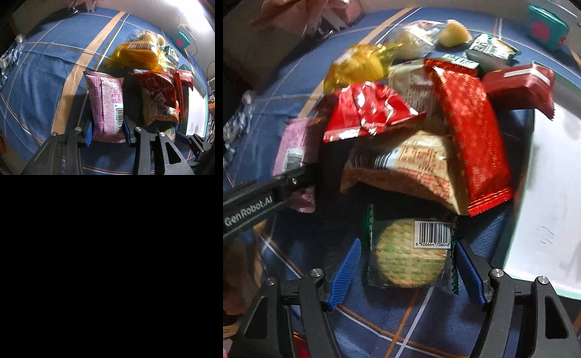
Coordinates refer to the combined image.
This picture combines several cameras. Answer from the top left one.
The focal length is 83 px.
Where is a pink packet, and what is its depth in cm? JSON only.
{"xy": [106, 102], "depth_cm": 9.4}
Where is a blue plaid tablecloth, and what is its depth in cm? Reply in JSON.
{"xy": [44, 75], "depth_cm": 13.3}
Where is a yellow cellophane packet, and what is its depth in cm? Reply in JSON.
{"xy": [138, 58], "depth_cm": 11.4}
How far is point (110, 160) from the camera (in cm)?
10.8
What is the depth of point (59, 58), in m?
0.148
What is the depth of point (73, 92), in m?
0.133
